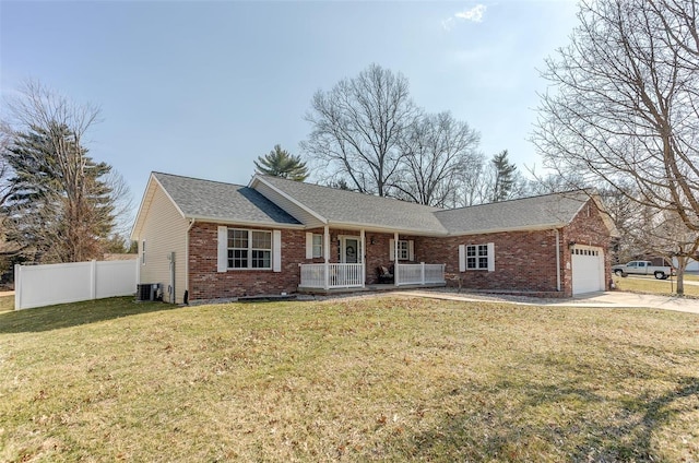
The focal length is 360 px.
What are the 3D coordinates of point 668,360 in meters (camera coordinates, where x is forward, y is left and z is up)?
(5.85, -5.17, -2.10)

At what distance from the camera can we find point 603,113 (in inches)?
213

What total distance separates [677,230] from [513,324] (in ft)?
12.2

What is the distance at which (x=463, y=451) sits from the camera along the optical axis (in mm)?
3223

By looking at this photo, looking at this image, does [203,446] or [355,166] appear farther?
[355,166]

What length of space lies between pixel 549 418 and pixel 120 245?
104 ft

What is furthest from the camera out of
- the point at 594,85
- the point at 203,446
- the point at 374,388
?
the point at 594,85

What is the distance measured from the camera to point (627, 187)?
18.2 ft

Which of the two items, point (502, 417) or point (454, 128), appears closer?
point (502, 417)

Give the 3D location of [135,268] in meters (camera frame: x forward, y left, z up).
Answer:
(16.62, 9.82, -1.68)

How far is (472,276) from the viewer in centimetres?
1688

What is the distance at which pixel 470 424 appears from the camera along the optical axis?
3682mm

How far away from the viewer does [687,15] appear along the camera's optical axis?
439 cm

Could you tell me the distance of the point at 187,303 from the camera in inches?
459

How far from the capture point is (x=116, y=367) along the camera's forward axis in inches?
214

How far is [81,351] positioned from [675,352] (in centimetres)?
1046

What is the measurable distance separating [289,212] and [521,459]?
41.8 feet

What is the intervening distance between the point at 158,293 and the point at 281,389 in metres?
11.2

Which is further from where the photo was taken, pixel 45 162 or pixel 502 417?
pixel 45 162

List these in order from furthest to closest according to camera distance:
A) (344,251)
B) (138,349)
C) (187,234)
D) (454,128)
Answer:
(454,128), (344,251), (187,234), (138,349)

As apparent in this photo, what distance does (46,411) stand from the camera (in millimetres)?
4047

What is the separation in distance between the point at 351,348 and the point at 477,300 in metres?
7.33

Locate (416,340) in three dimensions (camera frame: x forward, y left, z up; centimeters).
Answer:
(684, -127, -206)
